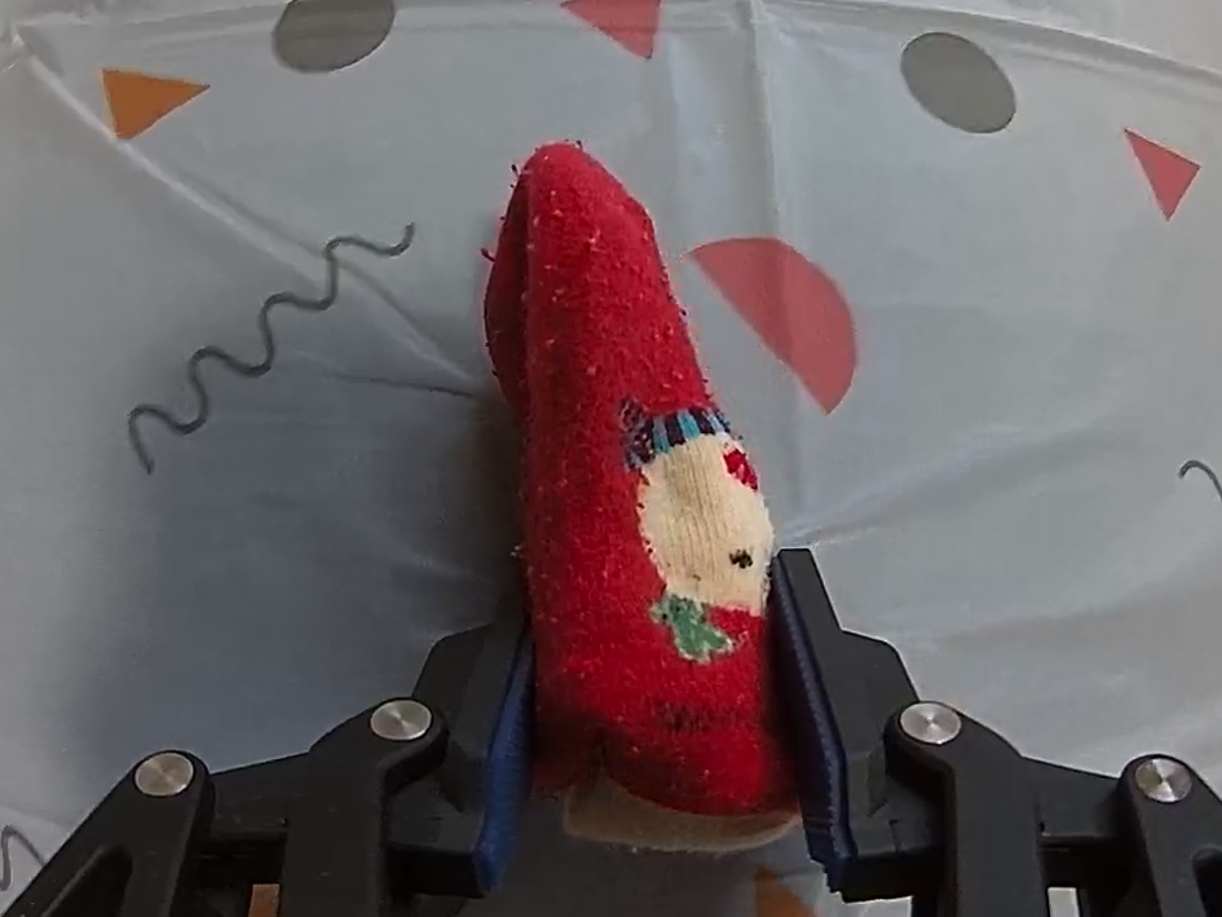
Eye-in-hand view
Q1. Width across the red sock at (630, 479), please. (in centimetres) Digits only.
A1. 3.1

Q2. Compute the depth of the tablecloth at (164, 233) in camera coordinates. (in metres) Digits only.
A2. 0.140

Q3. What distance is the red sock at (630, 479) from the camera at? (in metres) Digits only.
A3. 0.099

